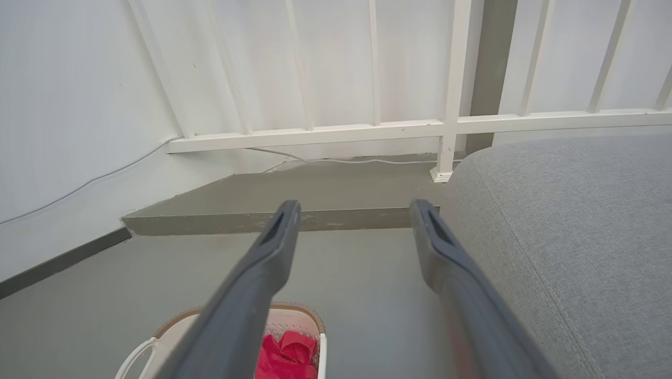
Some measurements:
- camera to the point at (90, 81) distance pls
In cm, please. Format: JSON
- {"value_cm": 72.7}
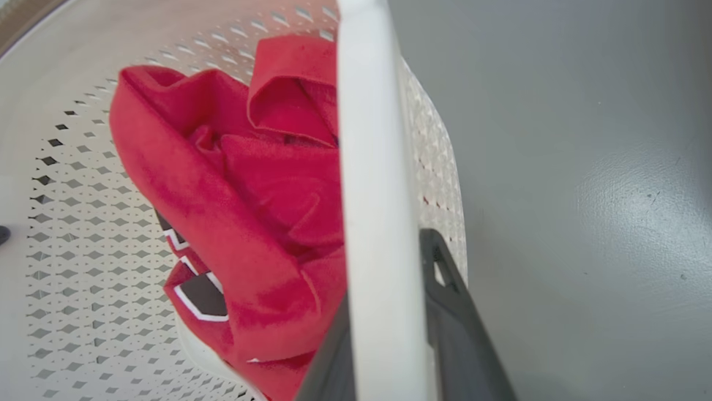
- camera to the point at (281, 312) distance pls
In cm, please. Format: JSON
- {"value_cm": 14.5}
